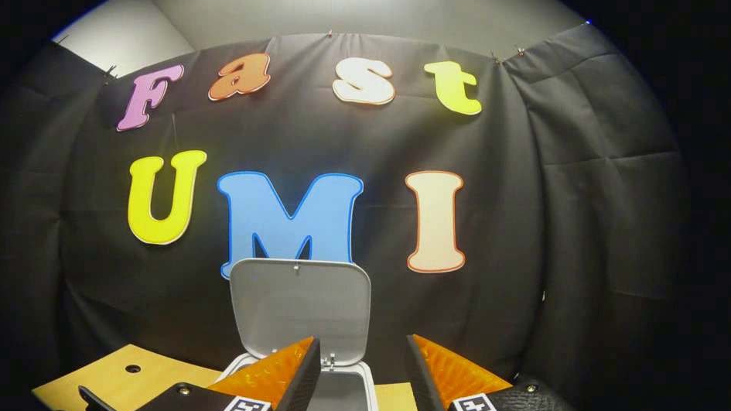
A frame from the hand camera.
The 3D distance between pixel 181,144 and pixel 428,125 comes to 69 cm.
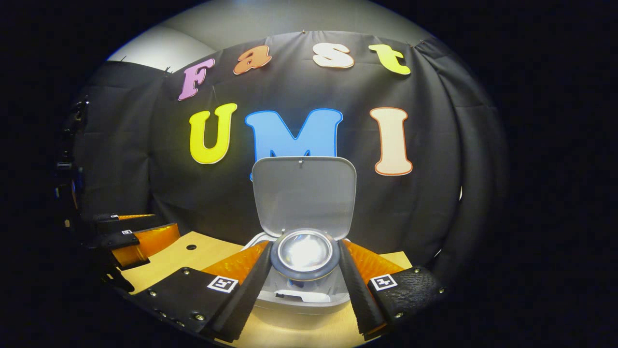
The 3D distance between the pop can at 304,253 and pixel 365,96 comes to 58 cm.
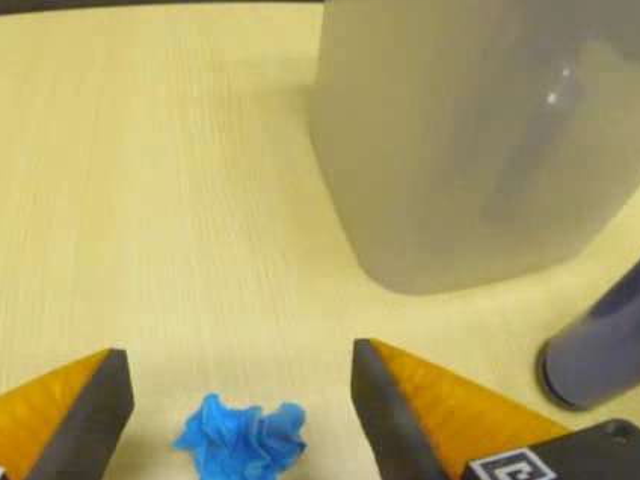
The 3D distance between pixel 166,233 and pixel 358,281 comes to 12 cm.
